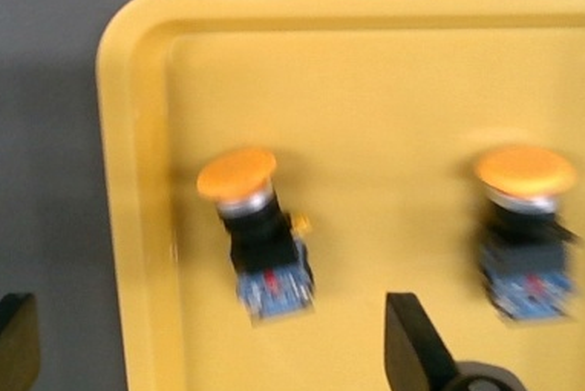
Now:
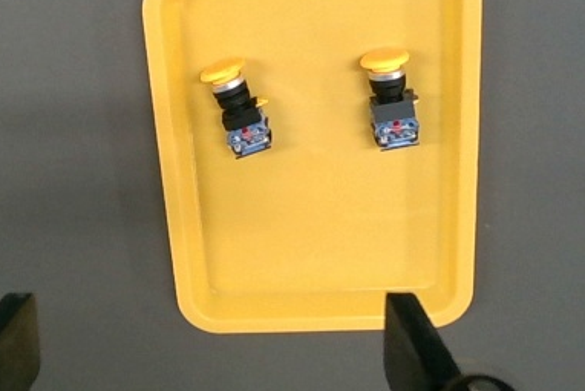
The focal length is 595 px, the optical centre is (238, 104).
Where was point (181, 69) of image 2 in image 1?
[162, 160]
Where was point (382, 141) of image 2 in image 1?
[504, 305]
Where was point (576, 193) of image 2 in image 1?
out of view
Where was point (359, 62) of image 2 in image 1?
[473, 167]
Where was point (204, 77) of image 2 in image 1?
[203, 184]
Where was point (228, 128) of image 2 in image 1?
[241, 268]
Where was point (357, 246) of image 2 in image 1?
out of view
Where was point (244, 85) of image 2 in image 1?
[273, 202]
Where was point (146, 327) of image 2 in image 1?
out of view
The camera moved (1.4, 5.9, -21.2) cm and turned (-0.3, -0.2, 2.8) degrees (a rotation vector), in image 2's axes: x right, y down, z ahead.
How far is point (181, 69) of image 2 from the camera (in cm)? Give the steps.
In image 1: (162, 160)
Lens distortion: small
With the camera's turn undone = (162, 160) rotated by (0.3, 0.2, -2.8) degrees = (167, 160)
Disparity in y = 160 - 69 = 91 px
Pixels from centre = 160 - 104 = 56 px
Depth = (focal length × move down - pixels from centre × move ahead) / disparity = (595 × 5.9 - 56 × (-21.2)) / 91 = (3510.5 - (-1187.2)) / 91 = 4697.7 / 91 = 51.6 cm
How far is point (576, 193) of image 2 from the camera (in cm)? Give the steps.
In image 1: out of view, so can't triangulate
Depth by eye ≈ 52.2 cm
